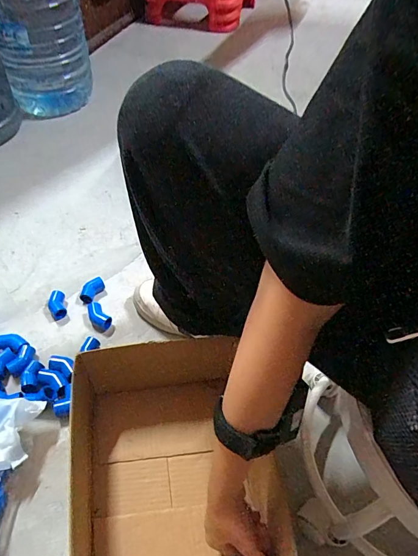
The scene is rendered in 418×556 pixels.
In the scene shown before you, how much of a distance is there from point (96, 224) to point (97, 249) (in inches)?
3.13

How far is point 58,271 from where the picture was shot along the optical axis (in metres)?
0.74

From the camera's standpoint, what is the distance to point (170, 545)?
1.408ft

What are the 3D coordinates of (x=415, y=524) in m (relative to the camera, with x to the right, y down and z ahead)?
(0.183, 0.230, 0.345)

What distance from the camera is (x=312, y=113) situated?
0.26m

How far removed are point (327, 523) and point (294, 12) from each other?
1.76 metres

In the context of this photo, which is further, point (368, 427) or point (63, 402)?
point (63, 402)

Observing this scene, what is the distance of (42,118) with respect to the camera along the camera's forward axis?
3.615 ft

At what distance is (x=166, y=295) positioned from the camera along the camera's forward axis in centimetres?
49.8

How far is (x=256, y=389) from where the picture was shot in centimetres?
30.2

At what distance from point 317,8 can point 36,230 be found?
1376 millimetres

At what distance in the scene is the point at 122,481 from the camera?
0.48 m

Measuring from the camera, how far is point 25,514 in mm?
436

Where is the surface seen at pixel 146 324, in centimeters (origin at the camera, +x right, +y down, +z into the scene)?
(-12.2, 9.4, 66.9)

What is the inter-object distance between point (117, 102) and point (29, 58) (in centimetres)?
34.0

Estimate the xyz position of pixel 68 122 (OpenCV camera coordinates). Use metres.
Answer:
(-0.434, -0.439, 1.144)

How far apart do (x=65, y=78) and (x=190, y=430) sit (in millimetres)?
999

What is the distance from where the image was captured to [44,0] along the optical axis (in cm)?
90.4

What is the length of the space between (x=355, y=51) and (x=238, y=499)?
14.68 inches
